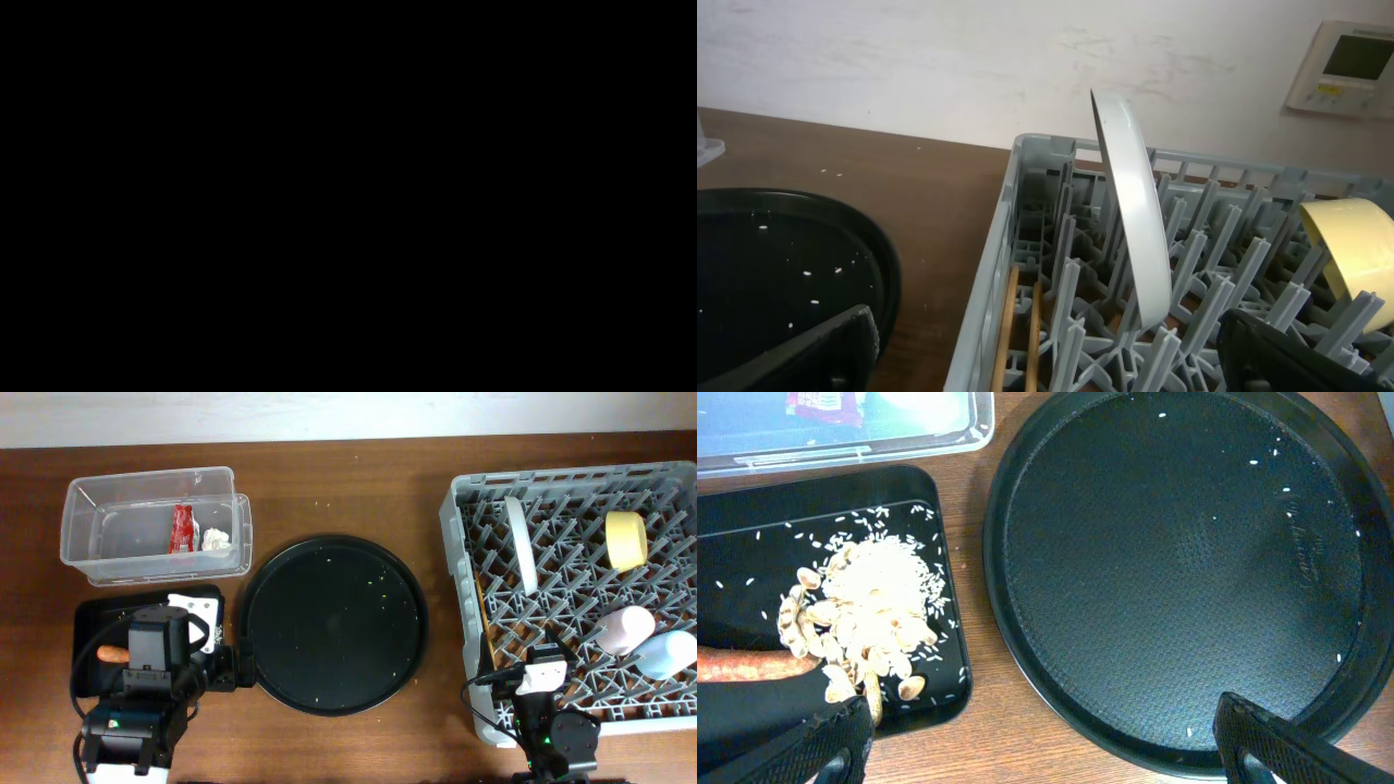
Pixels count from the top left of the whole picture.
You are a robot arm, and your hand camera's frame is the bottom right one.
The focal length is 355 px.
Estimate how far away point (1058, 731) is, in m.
0.271
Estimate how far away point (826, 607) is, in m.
0.261
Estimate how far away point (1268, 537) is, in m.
0.318
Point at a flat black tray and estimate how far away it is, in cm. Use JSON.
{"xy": [762, 545], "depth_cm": 27.3}
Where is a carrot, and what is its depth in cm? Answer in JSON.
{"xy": [741, 662], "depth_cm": 23.7}
